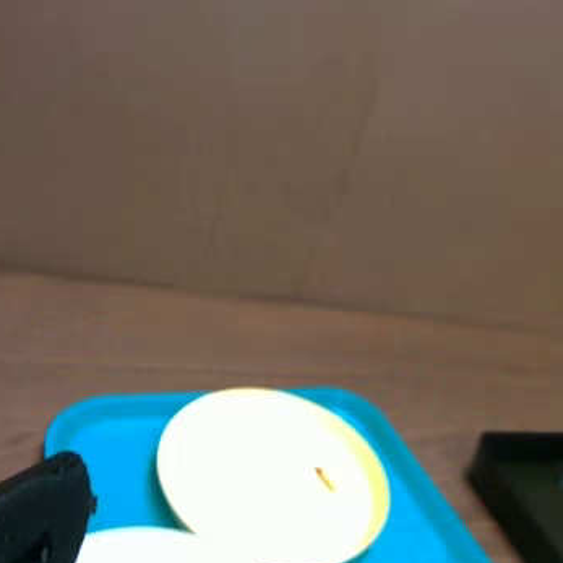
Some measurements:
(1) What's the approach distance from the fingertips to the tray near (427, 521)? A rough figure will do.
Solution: Estimated 24 cm.
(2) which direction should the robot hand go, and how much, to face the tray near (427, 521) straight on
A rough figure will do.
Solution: 7 cm to the right and 30 cm down to line up with the tray near (427, 521).
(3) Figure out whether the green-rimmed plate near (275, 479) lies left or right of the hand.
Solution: My answer: left.
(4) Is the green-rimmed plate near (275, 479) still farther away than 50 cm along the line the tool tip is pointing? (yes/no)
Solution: no
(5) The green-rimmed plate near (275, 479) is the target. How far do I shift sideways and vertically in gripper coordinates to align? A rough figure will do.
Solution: In the tool frame, pointing the fingers straight at the green-rimmed plate near (275, 479) calls for a shift of 6 cm to the left and 25 cm down.
